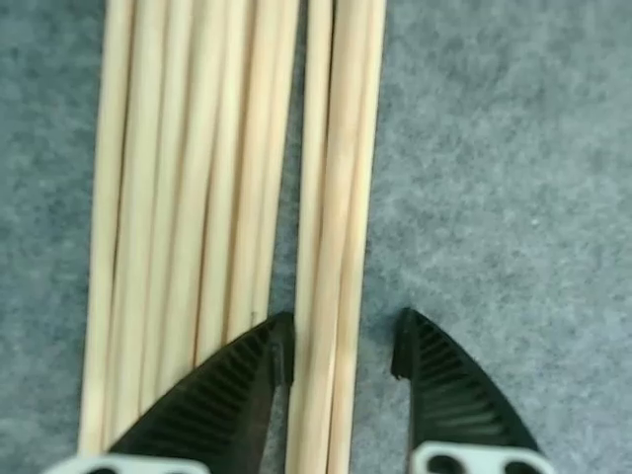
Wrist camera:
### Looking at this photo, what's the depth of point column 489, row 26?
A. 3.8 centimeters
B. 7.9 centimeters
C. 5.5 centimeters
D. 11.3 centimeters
D. 11.3 centimeters

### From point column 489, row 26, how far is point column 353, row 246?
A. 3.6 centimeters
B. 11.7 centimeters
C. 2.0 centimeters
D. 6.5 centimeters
D. 6.5 centimeters

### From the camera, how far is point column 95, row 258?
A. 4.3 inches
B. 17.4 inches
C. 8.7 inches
A. 4.3 inches

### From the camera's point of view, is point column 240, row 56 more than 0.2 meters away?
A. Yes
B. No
B. No

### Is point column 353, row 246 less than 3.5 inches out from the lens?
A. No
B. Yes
A. No

